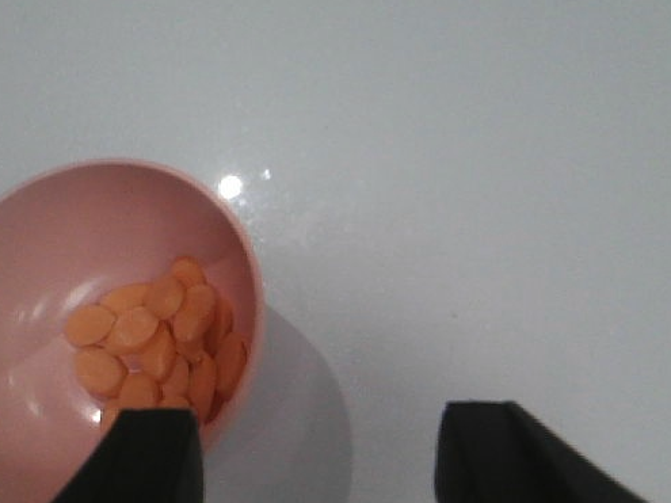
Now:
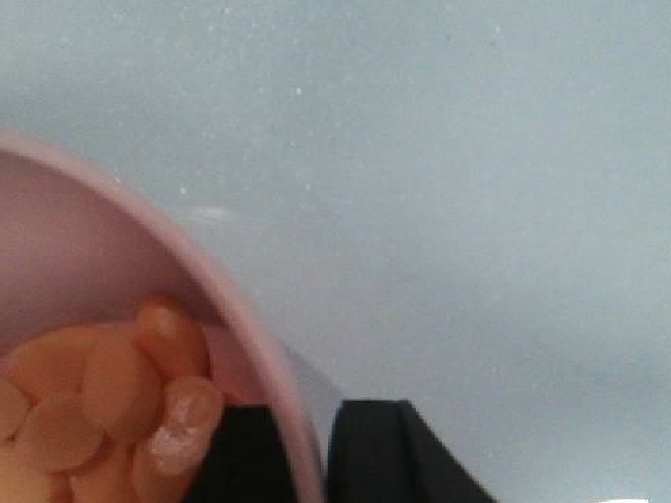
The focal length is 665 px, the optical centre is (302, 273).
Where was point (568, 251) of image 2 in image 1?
[382, 198]
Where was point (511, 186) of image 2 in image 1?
[354, 172]
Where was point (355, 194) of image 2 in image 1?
[280, 183]
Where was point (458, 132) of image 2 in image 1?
[328, 151]
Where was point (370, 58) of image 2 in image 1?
[285, 124]
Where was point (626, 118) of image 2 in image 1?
[403, 139]
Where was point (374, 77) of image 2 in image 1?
[287, 132]
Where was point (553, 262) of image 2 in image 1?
[376, 204]
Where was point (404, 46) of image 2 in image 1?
[301, 118]
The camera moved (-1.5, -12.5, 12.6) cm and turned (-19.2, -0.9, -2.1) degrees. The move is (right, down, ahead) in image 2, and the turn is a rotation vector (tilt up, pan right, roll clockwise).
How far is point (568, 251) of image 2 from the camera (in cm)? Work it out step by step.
Same point in image 1: (382, 198)
Lens distortion: small
Without the rotation = (382, 198) rotated by (19.2, 0.9, 2.1) degrees = (409, -43)
Shift in y = -43 - 251 = -294 px
Pixels from centre = -43 - 273 = -316 px
Depth = (focal length · move down - pixels from centre · move ahead) / shift = (665 · (-12.5) - (-316) · 12.6) / (-294) = (-8312.5 - (-3981.6)) / (-294) = -4330.9 / (-294) = 14.7 cm
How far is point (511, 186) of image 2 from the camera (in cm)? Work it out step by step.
Same point in image 1: (354, 172)
Lens distortion: small
Without the rotation = (354, 172) rotated by (19.2, 0.9, 2.1) degrees = (380, -76)
Shift in y = -76 - 186 = -262 px
Pixels from centre = -76 - 273 = -349 px
Depth = (focal length · move down - pixels from centre · move ahead) / shift = (665 · (-12.5) - (-349) · 12.6) / (-262) = (-8312.5 - (-4397.4)) / (-262) = -3915.1 / (-262) = 14.9 cm
